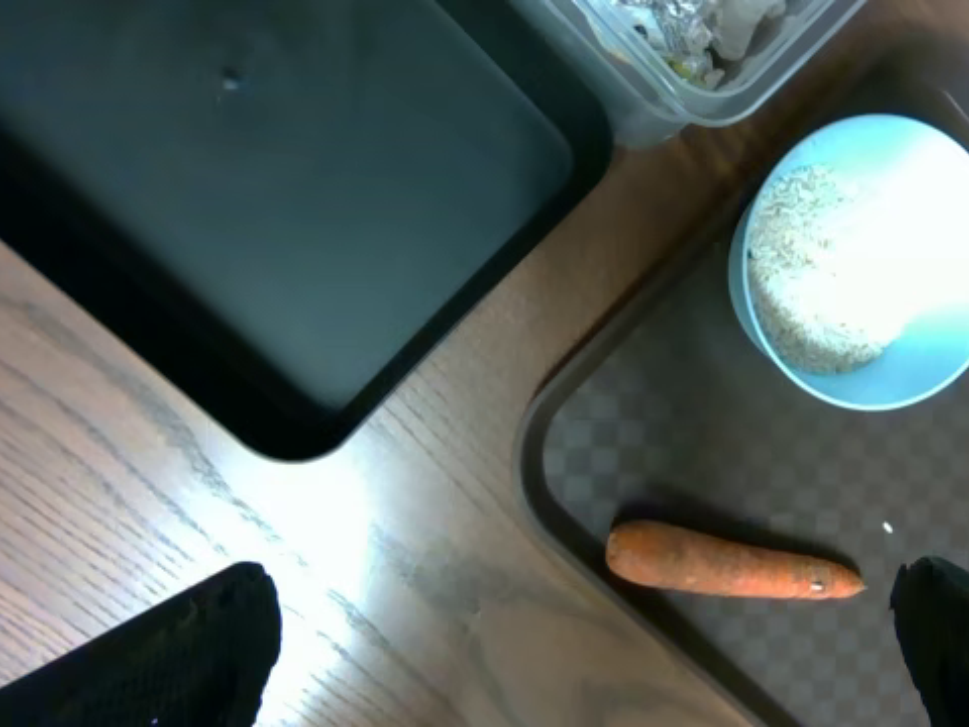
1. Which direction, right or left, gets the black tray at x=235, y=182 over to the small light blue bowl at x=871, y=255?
right
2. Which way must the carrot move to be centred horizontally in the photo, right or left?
left
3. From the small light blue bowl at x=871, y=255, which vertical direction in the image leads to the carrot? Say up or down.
down
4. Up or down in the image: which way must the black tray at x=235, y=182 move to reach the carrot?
down
